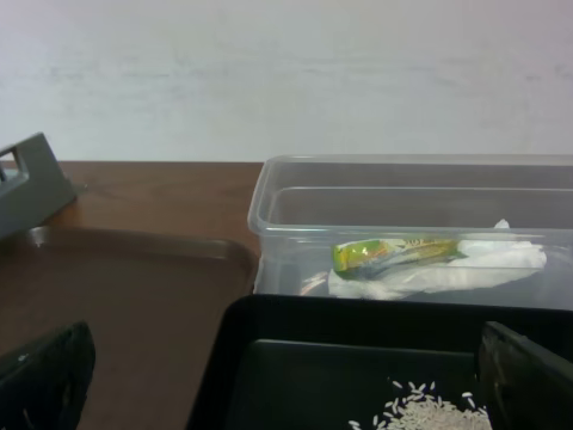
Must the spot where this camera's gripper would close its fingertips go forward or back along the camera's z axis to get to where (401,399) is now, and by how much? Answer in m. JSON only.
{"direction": "forward", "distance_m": 0.168}

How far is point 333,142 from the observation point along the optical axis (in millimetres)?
591

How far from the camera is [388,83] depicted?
540 millimetres

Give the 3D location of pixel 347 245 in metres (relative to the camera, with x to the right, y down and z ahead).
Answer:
(0.046, 0.023, 0.290)

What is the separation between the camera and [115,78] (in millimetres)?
578

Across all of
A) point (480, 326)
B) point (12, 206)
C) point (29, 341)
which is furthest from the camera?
point (12, 206)

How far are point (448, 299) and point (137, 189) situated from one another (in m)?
0.43

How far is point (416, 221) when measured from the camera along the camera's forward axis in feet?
1.29

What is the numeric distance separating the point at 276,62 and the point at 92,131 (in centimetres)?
32.3

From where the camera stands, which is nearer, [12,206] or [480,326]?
[480,326]

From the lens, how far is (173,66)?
22.04 inches

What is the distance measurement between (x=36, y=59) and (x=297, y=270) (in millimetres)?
557

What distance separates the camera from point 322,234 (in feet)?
0.87

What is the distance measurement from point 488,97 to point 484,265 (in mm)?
311

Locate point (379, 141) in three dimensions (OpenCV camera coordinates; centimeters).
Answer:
(13.8, -11.0, 58.3)

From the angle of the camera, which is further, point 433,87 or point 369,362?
point 433,87

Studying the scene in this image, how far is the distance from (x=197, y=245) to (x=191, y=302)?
0.08 meters

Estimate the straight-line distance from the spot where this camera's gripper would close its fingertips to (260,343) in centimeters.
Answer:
22.4

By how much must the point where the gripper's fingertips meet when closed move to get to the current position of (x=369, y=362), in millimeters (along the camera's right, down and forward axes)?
(64, 76, 195)

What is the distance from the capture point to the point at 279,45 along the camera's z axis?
532 millimetres

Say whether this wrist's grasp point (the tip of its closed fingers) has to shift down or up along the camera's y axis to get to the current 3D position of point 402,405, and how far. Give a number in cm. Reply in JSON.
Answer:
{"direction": "down", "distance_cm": 9.3}

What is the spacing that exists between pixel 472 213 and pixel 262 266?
8.40 inches

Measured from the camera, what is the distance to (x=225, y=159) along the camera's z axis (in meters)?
0.62

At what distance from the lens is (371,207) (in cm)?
38.9

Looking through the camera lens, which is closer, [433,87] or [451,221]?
[451,221]

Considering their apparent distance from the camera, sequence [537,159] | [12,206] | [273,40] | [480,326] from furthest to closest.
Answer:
[273,40], [12,206], [537,159], [480,326]

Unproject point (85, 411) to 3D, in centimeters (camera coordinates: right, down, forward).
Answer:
(-13.7, 13.4, 26.0)
